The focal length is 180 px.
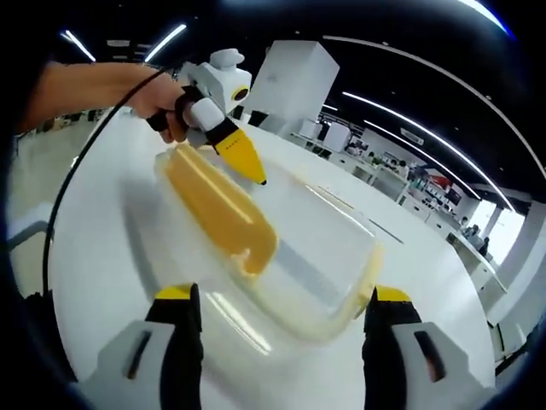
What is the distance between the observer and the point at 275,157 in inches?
24.78

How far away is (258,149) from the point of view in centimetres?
63.8

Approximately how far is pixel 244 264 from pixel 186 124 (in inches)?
6.17

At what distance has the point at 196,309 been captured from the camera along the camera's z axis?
0.081m

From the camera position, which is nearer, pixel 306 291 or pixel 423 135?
pixel 306 291

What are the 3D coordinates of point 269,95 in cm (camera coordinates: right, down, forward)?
(-24.0, -201.4, 274.8)

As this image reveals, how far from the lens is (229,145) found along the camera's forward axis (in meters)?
0.133

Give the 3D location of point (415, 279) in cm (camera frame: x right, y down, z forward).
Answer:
(25.4, 13.6, 25.9)

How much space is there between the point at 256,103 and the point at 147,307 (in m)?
3.507

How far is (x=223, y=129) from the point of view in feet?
0.435

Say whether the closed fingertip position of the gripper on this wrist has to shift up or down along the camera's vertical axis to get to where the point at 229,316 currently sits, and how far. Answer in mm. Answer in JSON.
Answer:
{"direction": "down", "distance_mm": 28}

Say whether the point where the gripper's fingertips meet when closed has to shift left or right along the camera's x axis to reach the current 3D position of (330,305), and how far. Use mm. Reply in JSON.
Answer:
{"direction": "right", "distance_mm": 38}

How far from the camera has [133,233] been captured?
13.7 centimetres

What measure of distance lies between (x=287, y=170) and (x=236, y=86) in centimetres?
37.1

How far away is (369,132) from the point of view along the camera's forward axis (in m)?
4.947

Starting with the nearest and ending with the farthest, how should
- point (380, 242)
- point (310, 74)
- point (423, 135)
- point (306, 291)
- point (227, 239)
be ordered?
point (227, 239) < point (306, 291) < point (380, 242) < point (310, 74) < point (423, 135)

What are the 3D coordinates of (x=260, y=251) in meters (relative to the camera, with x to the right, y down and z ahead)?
(-0.009, 0.017, 0.071)

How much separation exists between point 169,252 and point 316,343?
156 mm

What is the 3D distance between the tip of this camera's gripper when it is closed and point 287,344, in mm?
54

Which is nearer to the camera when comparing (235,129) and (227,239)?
(227,239)

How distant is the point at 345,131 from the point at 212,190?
2579mm

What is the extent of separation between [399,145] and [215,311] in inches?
246.31

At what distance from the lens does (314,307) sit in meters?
0.154

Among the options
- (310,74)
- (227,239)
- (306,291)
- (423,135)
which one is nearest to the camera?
(227,239)

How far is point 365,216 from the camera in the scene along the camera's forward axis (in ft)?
1.460

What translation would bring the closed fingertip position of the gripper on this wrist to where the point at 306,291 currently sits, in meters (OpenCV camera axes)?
(0.013, 0.029, 0.041)

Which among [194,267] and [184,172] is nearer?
[184,172]
